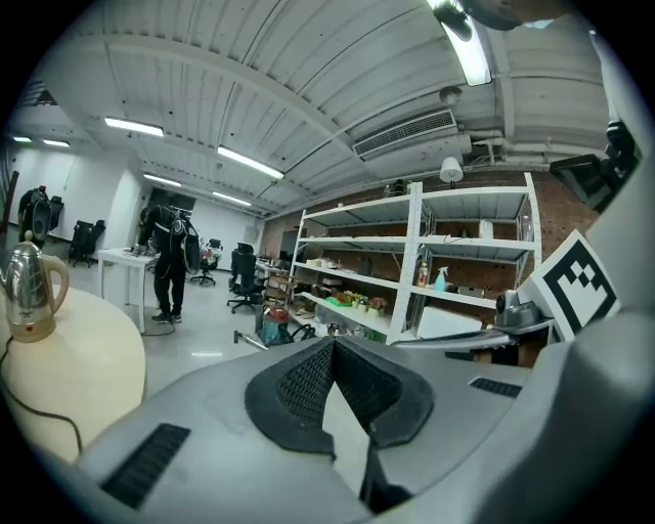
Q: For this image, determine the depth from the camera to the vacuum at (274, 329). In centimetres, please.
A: 166.6 cm.
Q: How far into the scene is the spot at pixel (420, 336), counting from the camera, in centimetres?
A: 110.5 cm.
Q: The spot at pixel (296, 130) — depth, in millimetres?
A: 1877 mm.
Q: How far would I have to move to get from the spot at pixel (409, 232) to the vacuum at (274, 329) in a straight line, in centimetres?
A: 176.7 cm.
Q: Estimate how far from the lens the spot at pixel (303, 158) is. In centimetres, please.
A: 247.8 cm.
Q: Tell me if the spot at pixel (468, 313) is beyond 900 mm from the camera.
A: Yes.
